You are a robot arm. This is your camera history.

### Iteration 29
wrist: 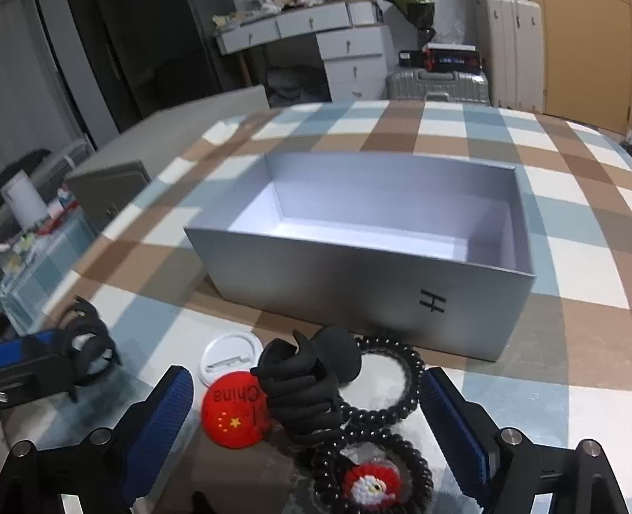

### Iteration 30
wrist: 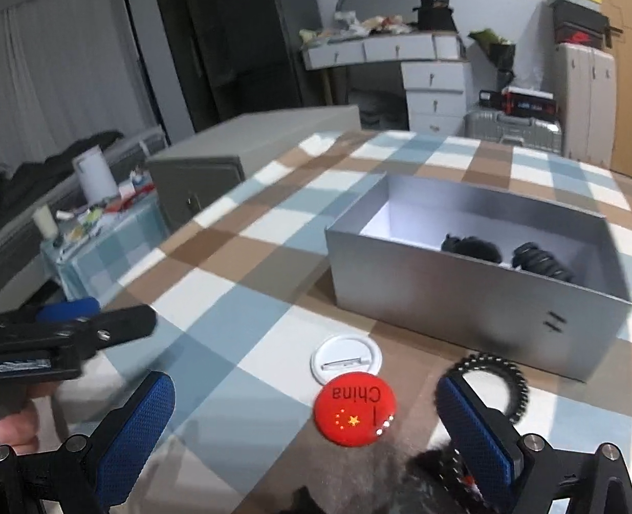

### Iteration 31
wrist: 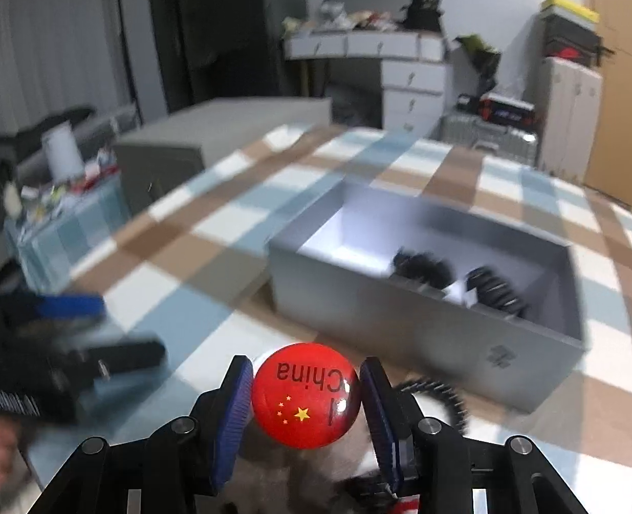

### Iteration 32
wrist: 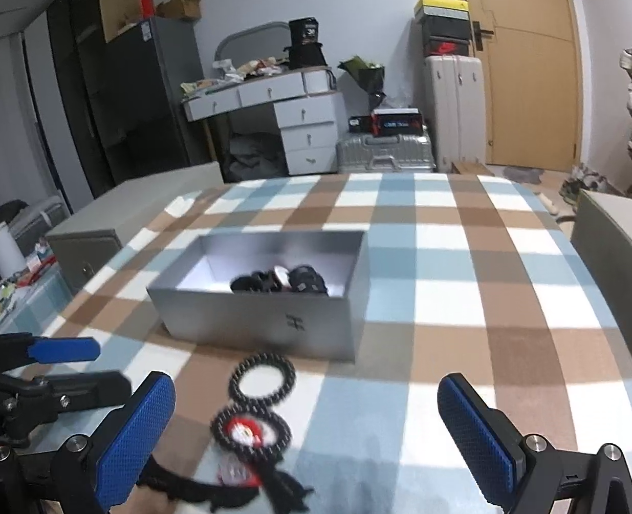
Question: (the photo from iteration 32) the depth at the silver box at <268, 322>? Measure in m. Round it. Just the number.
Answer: 0.23

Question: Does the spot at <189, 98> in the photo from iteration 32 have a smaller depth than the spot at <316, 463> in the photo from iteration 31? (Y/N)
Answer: N.

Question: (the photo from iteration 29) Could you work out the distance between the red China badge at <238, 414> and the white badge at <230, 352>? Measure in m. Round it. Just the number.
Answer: 0.04

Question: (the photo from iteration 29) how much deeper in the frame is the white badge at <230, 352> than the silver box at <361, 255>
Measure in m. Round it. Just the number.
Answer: 0.04

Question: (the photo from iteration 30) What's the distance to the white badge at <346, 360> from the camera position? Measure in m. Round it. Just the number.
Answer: 0.18

